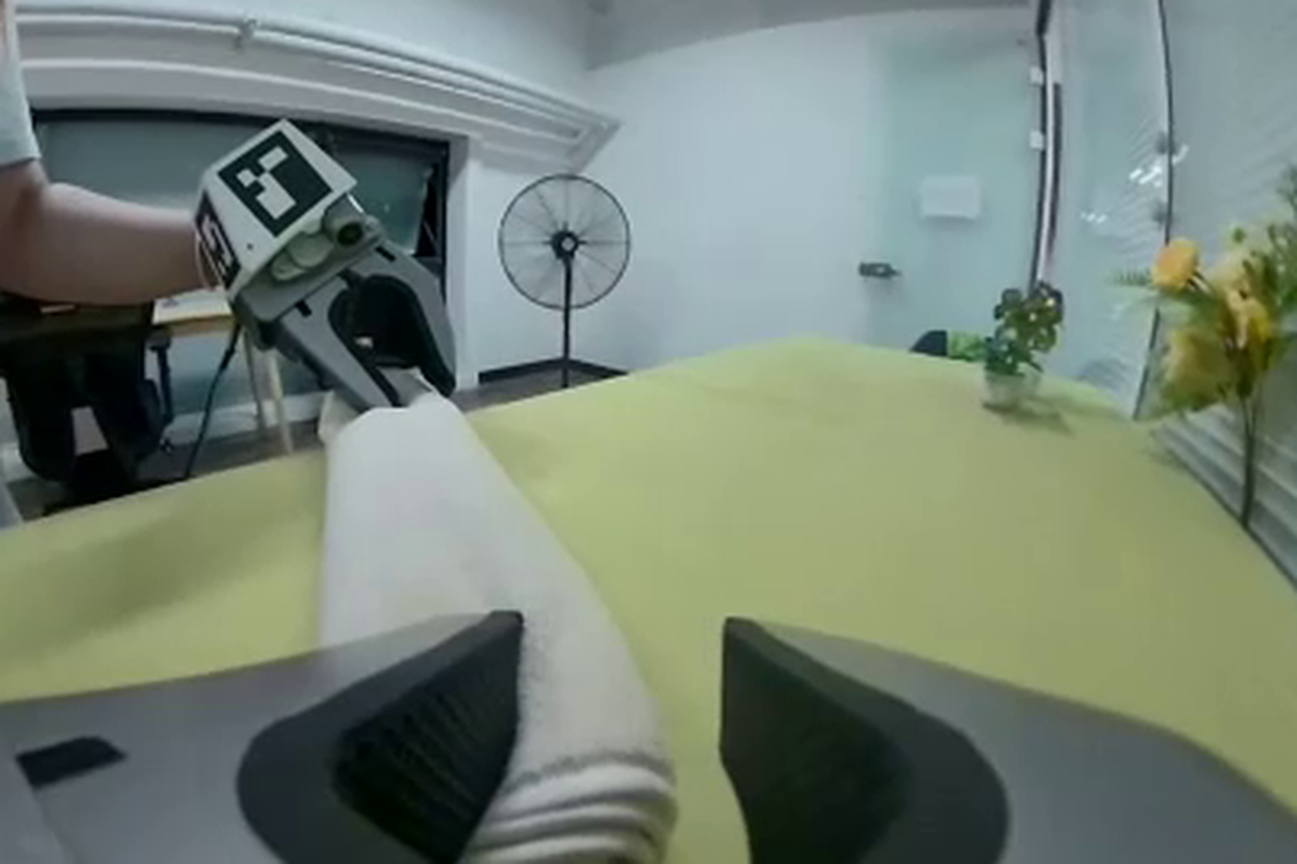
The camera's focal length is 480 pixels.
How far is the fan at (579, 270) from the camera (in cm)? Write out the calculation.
True size: about 68.8 cm
Opposite edges: (526, 296), (627, 247)
Size in the image = sqrt((627 - 526)^2 + (296 - 247)^2) = 112 px
Distance from the camera = focal length * true size / size in the image = 480 * 68.8 / 112 = 294.9 cm
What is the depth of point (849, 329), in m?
2.56
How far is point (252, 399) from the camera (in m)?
2.39
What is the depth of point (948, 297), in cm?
219.0
